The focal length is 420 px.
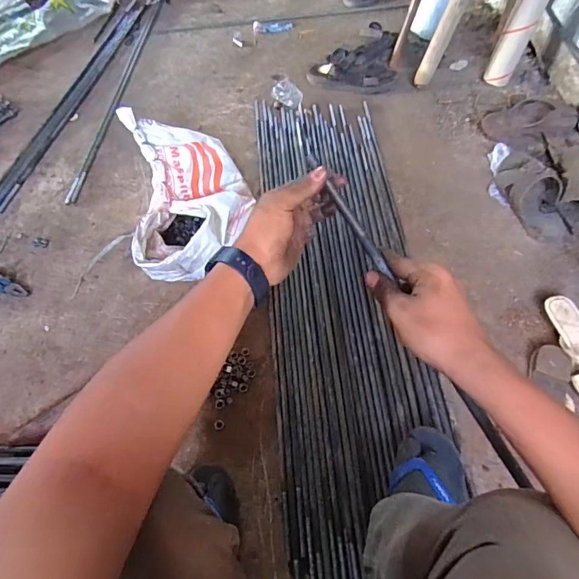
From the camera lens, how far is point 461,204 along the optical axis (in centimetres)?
104.5

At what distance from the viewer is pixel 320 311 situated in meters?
0.885

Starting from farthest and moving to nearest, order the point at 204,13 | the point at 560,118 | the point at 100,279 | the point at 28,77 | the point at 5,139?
the point at 204,13 → the point at 28,77 → the point at 5,139 → the point at 560,118 → the point at 100,279

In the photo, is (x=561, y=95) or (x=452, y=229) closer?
(x=452, y=229)

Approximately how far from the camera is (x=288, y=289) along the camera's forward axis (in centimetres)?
92.1

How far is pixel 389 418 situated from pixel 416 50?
1.245 metres

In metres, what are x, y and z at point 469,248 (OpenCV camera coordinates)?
(0.422, -0.096, 0.974)

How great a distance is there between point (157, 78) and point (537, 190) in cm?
122.1

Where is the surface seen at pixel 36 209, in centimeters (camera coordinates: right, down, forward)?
(-68.2, -21.6, 112.0)

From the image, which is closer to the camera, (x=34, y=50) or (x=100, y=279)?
(x=100, y=279)

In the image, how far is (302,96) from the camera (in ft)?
4.214

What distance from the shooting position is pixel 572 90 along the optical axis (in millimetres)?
1161

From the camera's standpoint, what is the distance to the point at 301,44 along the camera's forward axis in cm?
147.3

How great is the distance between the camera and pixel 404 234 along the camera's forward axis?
1001mm

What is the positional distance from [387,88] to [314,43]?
36.8cm

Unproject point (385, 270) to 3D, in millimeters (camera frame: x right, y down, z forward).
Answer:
(90, -18, 391)

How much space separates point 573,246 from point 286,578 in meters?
0.921

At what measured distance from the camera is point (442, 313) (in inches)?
13.18

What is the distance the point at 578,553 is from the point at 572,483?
38 mm

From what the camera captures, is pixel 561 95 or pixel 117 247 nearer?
pixel 117 247

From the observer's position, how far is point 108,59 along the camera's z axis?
59.05 inches

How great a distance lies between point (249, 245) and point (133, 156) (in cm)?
97.0

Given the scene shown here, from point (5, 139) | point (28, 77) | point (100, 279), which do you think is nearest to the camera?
point (100, 279)
